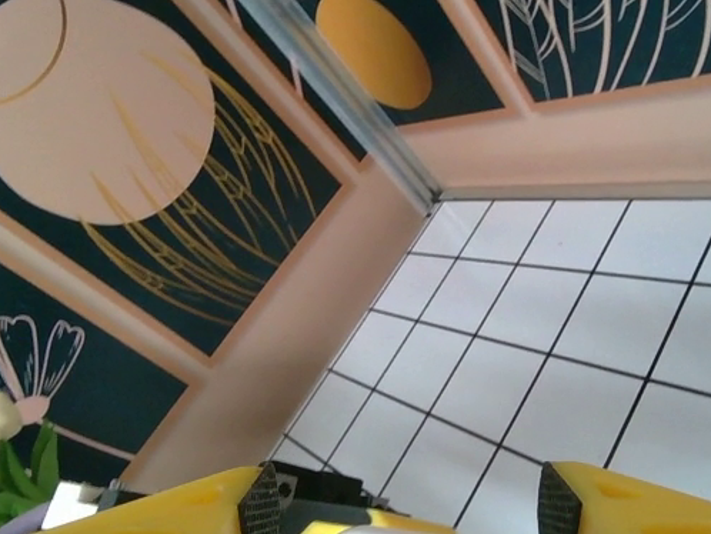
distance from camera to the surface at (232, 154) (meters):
0.74
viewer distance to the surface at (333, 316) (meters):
0.84
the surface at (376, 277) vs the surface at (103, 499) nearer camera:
surface at (103, 499)
